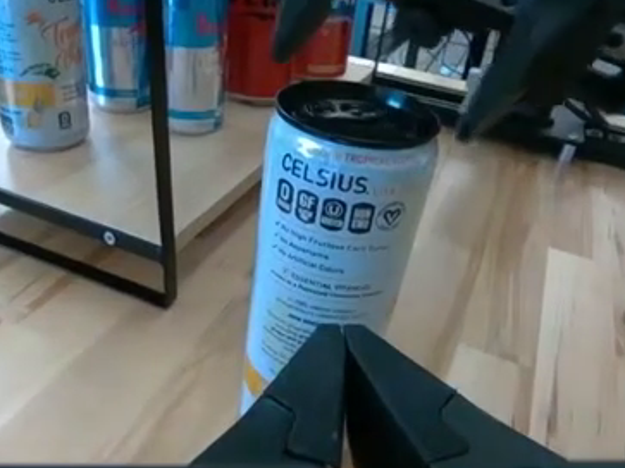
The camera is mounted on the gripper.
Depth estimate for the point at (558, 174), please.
546 millimetres

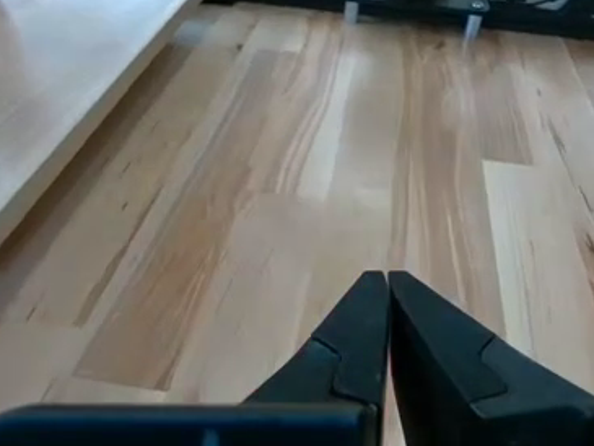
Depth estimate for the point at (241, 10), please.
462 millimetres

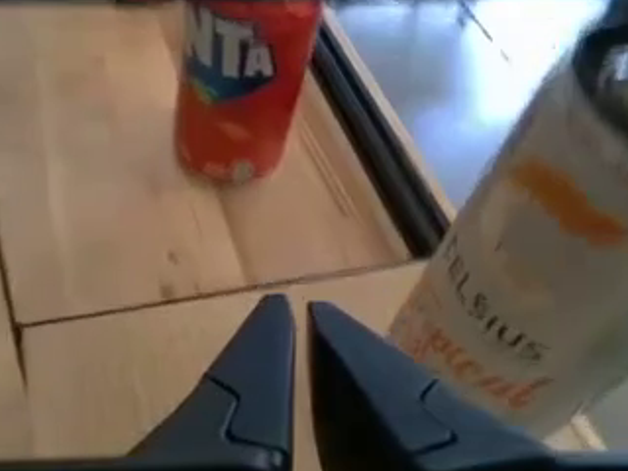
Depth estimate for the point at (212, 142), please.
334 millimetres

